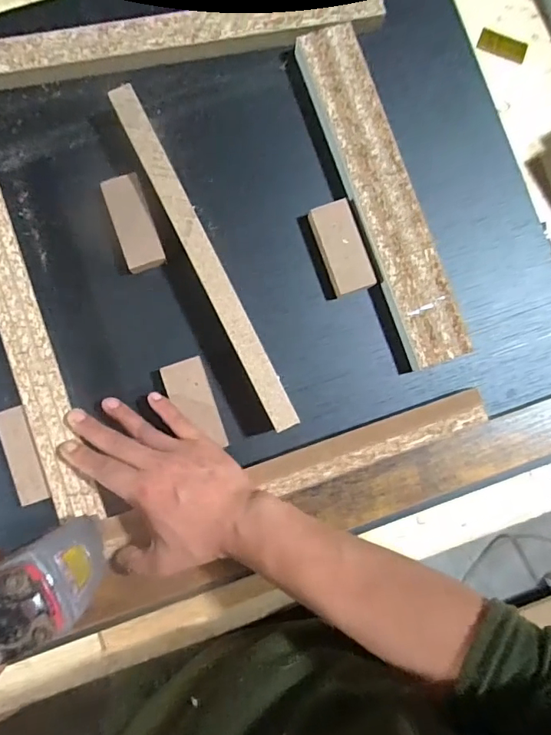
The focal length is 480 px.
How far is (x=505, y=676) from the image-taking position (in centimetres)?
24.0

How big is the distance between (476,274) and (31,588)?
42.8 centimetres

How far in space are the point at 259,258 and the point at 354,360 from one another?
0.415 ft

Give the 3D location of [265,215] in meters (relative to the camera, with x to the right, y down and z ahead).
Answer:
(-0.009, -0.138, 0.433)

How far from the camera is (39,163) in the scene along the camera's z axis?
0.427m

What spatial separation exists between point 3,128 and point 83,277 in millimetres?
155

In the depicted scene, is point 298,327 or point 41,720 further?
point 41,720

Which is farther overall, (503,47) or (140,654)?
(503,47)

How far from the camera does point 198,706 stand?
28.8cm

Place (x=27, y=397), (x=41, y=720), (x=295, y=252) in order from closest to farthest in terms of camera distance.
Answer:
1. (x=27, y=397)
2. (x=295, y=252)
3. (x=41, y=720)

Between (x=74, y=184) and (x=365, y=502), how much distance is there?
1.241ft

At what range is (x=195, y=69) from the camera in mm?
435

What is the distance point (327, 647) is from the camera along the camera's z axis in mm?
347

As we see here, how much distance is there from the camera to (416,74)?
0.467 m

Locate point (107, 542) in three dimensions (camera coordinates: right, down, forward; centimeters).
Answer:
(-13.4, 13.9, 38.0)

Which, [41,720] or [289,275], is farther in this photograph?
[41,720]

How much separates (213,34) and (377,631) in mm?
484

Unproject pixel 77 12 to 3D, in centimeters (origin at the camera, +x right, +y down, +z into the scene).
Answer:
(-18.8, -33.6, 45.2)

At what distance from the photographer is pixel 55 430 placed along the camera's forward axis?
39.0 centimetres

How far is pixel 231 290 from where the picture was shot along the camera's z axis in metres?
0.393

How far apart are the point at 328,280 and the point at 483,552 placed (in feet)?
3.746

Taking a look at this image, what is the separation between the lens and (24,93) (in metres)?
0.433

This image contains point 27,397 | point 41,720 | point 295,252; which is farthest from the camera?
point 41,720
